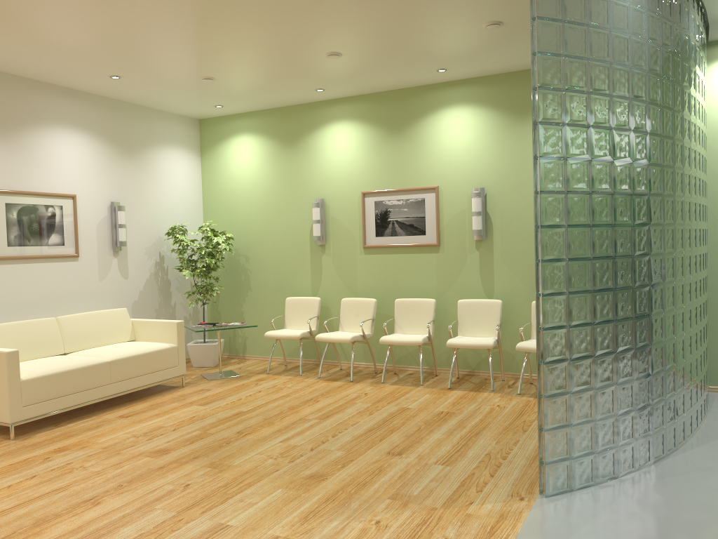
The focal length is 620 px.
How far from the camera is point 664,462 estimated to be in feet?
13.7

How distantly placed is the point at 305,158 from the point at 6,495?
17.0 ft

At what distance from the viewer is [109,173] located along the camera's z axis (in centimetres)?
735

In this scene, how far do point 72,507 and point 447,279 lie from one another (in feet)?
15.1

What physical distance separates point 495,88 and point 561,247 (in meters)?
3.68

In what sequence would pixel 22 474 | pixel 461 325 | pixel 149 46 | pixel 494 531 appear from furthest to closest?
pixel 461 325, pixel 149 46, pixel 22 474, pixel 494 531

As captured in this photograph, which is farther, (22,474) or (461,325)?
(461,325)

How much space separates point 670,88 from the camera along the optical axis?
169 inches

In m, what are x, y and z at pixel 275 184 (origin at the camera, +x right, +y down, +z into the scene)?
(-1.10, -1.12, 8.21)

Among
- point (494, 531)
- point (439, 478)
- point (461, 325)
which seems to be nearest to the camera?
point (494, 531)

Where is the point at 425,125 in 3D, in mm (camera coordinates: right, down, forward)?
(771, -1668, 7231)

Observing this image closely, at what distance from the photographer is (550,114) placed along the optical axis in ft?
11.9

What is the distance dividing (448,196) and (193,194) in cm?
364

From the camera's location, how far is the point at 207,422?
5504 mm

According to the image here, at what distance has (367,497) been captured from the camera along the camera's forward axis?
377 centimetres

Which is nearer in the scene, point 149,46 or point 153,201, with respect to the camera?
point 149,46

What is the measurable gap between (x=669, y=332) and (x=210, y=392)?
448 centimetres

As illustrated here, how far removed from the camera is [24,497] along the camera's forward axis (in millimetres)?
3929

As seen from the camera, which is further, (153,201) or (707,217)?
(153,201)

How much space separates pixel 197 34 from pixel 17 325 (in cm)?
323

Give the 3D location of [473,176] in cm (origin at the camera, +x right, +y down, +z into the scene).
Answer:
(129, -105, 700)

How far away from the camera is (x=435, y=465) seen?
4.26 metres

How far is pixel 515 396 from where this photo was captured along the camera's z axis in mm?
6063
